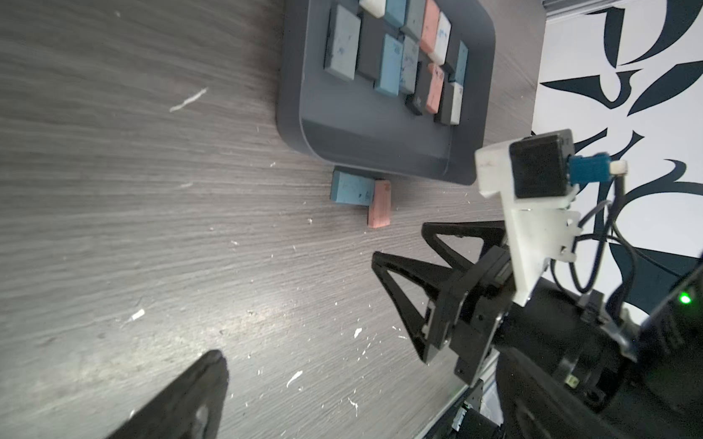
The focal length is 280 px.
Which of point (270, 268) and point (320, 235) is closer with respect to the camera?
point (270, 268)

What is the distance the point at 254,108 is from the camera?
0.615 feet

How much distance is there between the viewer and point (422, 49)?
0.978 feet

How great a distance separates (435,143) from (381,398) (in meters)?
0.299

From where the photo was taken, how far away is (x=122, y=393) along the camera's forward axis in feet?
0.534

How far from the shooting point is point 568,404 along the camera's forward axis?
7.0cm

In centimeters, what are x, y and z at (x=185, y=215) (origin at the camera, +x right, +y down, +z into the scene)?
(-9.9, -0.3, 17.0)

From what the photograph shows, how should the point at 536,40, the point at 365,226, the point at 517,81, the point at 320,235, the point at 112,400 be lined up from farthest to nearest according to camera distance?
the point at 536,40, the point at 517,81, the point at 365,226, the point at 320,235, the point at 112,400

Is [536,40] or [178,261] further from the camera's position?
[536,40]

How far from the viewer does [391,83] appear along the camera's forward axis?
0.257 m

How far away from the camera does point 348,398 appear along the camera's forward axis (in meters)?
0.303

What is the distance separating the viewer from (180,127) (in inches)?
6.32

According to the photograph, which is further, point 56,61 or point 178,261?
point 178,261

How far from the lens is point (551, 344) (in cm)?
15.8

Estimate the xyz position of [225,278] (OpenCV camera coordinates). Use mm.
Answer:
(-84, 37, 192)

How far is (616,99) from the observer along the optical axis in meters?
0.562

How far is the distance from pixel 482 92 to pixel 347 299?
0.944 feet

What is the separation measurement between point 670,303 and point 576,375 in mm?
60

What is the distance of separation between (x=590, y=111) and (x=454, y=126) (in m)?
0.454

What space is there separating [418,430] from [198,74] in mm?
495

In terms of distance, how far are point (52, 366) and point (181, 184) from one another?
10.0 centimetres

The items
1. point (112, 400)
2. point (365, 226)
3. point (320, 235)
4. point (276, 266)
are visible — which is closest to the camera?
point (112, 400)

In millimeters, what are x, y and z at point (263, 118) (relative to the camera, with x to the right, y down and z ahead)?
(-60, -66, 193)
